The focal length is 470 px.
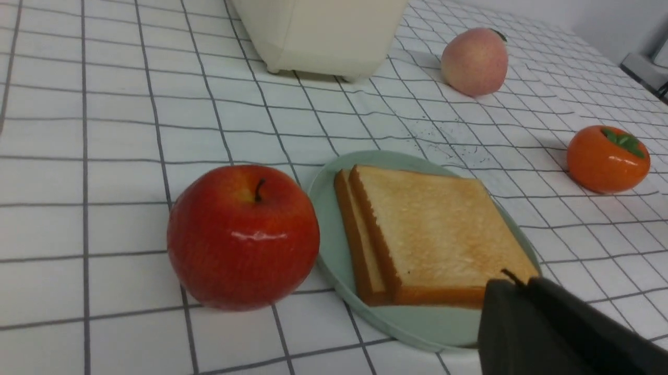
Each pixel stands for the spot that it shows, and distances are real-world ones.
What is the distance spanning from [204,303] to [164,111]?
19.1 centimetres

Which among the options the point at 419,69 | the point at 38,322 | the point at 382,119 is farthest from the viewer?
the point at 419,69

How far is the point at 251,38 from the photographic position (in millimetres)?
466

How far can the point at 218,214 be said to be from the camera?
0.223 meters

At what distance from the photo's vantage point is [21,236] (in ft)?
0.828

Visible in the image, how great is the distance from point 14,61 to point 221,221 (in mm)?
254

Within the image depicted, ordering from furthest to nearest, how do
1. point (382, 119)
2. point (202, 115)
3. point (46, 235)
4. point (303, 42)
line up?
point (382, 119)
point (303, 42)
point (202, 115)
point (46, 235)

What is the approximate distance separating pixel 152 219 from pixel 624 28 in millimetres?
1239

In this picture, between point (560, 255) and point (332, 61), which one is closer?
point (560, 255)

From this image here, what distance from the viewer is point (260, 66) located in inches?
18.60

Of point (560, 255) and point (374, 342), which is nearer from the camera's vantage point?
point (374, 342)

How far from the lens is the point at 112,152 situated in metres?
0.319

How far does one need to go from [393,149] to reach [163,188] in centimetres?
21.5

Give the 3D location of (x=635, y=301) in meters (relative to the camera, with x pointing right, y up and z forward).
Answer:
(0.253, -0.092, 0.402)

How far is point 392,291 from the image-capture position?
278mm

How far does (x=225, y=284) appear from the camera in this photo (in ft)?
0.730

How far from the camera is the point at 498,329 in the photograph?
0.338 feet

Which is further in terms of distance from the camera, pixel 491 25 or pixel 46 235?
pixel 491 25

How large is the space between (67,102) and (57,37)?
91 mm

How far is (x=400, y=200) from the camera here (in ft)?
1.102

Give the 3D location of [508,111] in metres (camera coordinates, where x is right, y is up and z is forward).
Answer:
(0.219, 0.105, 0.608)

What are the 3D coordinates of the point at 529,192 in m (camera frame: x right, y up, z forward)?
(0.192, 0.000, 0.474)

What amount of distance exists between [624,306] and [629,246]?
3.89 inches
